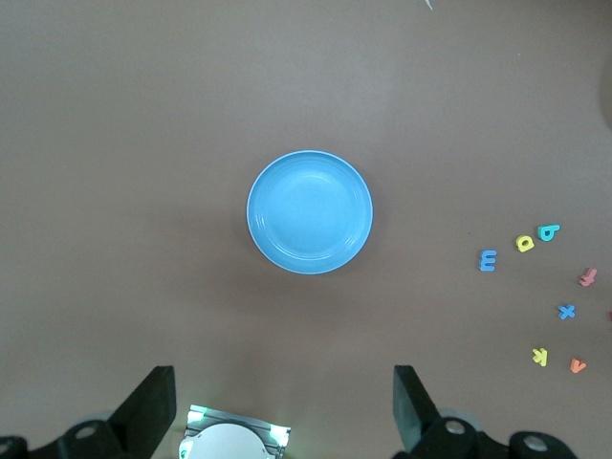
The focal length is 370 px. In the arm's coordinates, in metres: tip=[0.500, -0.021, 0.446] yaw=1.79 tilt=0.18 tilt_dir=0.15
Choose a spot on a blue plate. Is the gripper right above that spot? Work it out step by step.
Blue plate: at (309, 206)
Going straight down, the gripper lands at: (305, 199)
Offset right in the image ≈ 0.006 m
Offset up in the image ≈ -0.012 m
Image right, in the arm's axes = (cos(yaw), sin(yaw)) = (cos(1.79), sin(1.79)) = (-0.217, 0.976)
Image up, in the arm's axes = (-sin(yaw), cos(yaw)) = (-0.976, -0.217)
Move = offset right × image right + offset up × image up = 0.006 × (-0.217, 0.976) + (-0.012) × (-0.976, -0.217) = (0.010, 0.008) m
Target = tip + move = (0.500, -0.021) + (0.010, 0.008) = (0.510, -0.013) m
Distance to move = √(0.010² + 0.008²) = 0.013 m
Lined up (within 0.02 m)? 0.013 < 0.02, so yes
